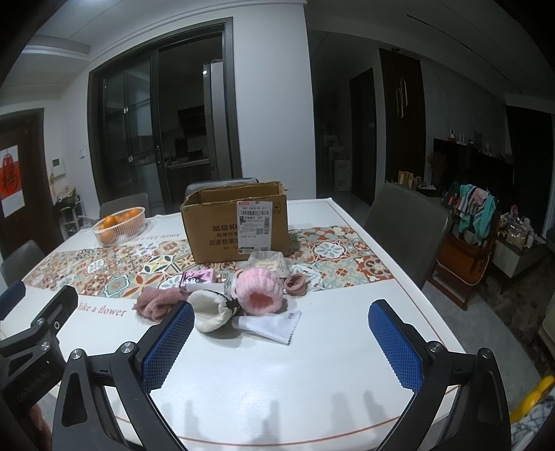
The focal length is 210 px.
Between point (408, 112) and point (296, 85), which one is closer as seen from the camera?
point (296, 85)

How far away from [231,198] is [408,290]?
487 millimetres

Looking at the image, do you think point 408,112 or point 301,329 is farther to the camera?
point 408,112

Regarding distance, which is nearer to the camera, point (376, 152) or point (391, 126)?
point (391, 126)

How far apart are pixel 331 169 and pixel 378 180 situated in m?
1.203

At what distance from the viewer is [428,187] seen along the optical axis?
218.5cm

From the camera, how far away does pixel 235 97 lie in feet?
4.452

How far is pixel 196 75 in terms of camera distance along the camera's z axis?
8.374 ft

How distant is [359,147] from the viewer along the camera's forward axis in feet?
10.331

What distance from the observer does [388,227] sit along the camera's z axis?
0.589 meters

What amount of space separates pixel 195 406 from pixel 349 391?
196 mm

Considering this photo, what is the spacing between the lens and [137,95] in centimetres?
129.8

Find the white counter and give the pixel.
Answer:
(312, 382)

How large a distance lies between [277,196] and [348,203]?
297.7 centimetres

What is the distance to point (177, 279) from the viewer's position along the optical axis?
1.458 feet

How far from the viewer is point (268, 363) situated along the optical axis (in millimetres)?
259

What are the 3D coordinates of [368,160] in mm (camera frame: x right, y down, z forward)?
(1336, -1199, 2920)

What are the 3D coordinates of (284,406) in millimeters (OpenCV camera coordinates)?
(5, 201, 200)
